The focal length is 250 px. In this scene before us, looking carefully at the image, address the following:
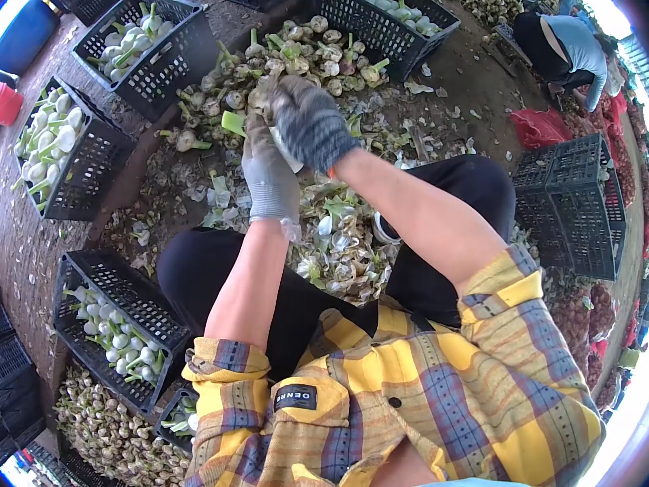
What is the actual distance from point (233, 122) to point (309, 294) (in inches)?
10.67

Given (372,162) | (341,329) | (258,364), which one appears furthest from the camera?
(341,329)

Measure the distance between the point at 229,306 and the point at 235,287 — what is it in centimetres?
2.4

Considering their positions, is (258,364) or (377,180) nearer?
(377,180)

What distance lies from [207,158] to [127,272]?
0.451 metres

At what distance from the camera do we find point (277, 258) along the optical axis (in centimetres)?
28.4

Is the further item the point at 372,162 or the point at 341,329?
the point at 341,329

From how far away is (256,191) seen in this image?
0.834 ft

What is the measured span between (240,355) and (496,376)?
24.8cm

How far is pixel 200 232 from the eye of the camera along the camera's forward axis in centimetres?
29.4

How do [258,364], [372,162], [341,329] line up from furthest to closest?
[341,329] → [258,364] → [372,162]

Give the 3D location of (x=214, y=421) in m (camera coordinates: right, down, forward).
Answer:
(-0.099, 0.167, 0.173)

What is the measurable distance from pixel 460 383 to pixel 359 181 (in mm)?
209

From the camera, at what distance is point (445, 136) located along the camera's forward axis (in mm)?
750

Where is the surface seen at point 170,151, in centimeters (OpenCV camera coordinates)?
(-49.5, -29.9, 66.0)

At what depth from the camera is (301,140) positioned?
0.224m

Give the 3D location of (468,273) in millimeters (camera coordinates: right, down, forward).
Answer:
(156, 32, 236)

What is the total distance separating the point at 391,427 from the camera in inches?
6.85

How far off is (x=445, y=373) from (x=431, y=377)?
14mm

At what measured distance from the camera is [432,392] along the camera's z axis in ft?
0.596

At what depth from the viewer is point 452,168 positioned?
0.292 metres

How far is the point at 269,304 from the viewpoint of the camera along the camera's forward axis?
0.942 ft

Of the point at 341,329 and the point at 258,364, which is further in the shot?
the point at 341,329
